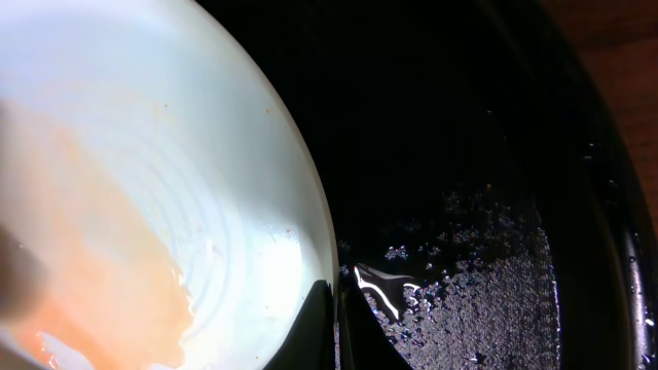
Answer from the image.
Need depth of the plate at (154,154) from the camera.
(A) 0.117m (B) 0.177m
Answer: A
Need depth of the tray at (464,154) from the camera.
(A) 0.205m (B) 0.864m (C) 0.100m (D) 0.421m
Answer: C
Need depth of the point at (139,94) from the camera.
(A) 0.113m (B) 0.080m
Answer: A
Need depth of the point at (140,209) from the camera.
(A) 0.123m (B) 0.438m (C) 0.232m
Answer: A
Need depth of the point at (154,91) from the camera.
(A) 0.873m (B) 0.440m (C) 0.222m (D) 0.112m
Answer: D
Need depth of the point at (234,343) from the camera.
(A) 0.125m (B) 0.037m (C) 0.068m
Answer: A
